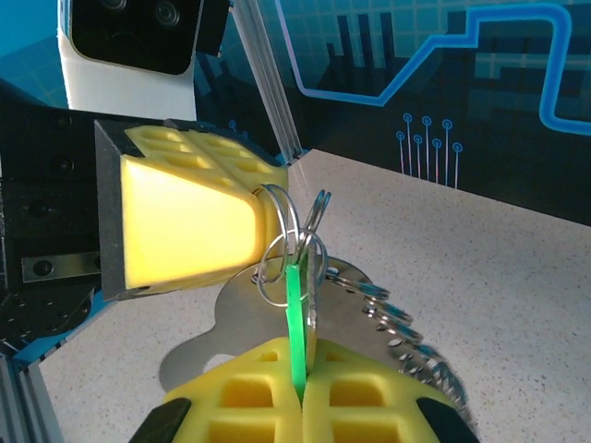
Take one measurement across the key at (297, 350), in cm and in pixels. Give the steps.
True size ≈ 2.6 cm
Endpoints: (291, 264), (301, 399)
Size in pixels = √((301 - 291)² + (399 - 264)²) = 135 px
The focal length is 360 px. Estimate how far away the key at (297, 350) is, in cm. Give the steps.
Distance from the camera = focal length × true size / size in pixels = 360 × 2.6 / 135 = 6.9 cm
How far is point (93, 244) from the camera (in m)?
0.14
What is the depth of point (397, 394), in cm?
6.4
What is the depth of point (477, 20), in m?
0.46
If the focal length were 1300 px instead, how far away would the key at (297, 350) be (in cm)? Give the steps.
Distance from the camera = focal length × true size / size in pixels = 1300 × 2.6 / 135 = 25.0 cm
